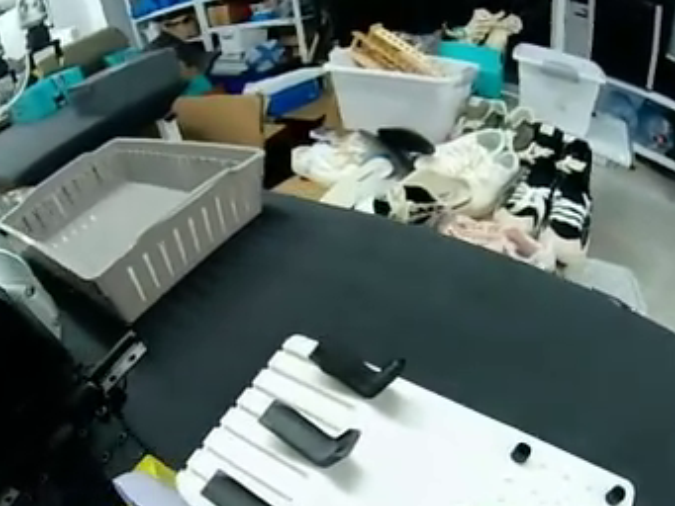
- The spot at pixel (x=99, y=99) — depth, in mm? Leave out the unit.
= 1094
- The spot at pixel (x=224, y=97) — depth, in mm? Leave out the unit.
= 1488
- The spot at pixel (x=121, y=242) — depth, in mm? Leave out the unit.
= 504
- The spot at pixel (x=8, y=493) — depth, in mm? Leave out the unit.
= 133
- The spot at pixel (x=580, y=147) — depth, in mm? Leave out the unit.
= 1054
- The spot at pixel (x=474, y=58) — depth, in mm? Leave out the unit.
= 1268
